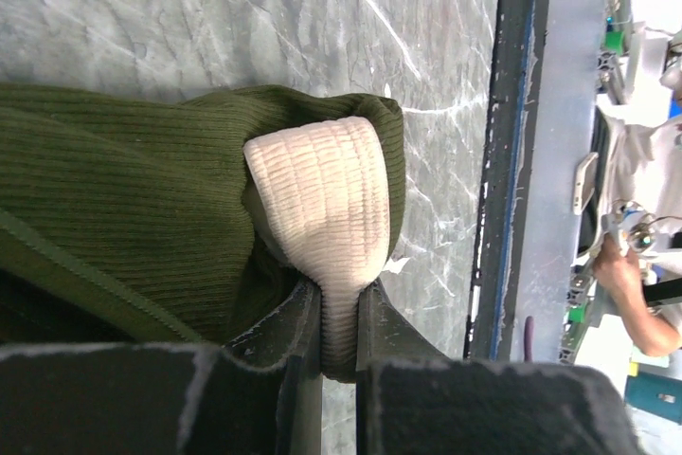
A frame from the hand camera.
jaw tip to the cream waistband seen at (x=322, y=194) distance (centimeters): 4.5
